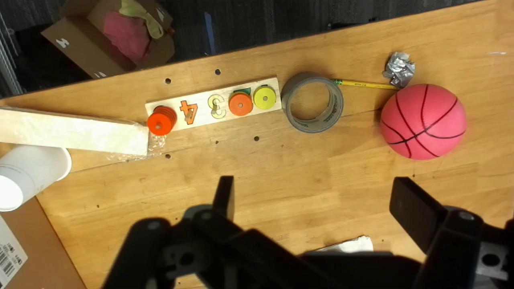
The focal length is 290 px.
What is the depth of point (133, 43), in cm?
111.6
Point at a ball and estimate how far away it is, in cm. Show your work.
Position in the image: (423, 113)
Opposite edges: (423, 84), (423, 159)
Size in pixels = 159 − 84 = 75 px
Actual size ≈ 11.4 cm
Distance = focal length × actual size / size in pixels = 290 × 11.4 / 75 = 44.1 cm
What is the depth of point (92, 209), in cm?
54.4
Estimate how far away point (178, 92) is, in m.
0.469
